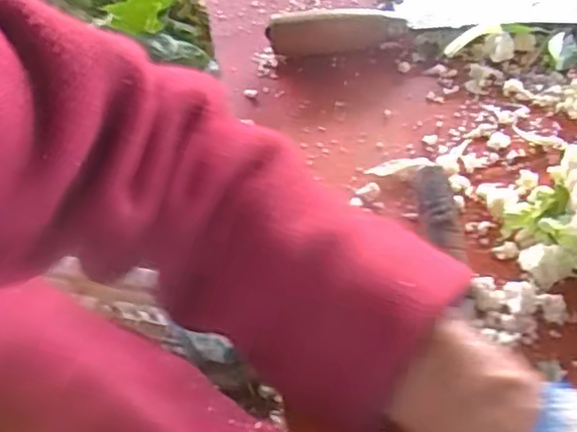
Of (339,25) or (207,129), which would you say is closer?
(207,129)

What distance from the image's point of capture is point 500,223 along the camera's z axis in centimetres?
38.8

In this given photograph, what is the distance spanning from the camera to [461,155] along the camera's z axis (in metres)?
0.421

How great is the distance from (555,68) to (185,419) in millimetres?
336

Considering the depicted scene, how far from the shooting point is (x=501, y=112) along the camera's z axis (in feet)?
1.447

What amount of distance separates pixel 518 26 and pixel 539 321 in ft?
0.760

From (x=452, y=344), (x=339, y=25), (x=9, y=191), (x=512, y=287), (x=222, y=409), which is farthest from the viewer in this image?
(x=339, y=25)

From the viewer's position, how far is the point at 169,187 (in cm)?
27.5

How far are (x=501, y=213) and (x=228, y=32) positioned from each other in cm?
25.1

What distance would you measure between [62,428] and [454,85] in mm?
323

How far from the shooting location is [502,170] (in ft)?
1.361

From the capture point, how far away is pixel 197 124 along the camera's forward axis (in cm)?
28.6

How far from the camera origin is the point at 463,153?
42.2 cm

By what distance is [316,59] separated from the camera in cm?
47.7

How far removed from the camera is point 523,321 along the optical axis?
0.356 m

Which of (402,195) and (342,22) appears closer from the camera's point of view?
(402,195)

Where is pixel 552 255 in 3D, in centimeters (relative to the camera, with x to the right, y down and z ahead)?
(15.0, 2.2, 36.8)

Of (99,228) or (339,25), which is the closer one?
(99,228)

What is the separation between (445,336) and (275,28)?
28.4 centimetres

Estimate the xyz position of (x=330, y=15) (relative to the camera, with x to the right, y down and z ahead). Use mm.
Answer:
(31, -146, 474)

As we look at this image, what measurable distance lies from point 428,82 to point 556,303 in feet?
0.604

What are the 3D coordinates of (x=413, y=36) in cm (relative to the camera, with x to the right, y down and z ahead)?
(9.2, -13.2, 47.9)

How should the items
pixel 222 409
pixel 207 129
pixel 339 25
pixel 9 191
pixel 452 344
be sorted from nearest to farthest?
pixel 9 191, pixel 452 344, pixel 207 129, pixel 222 409, pixel 339 25
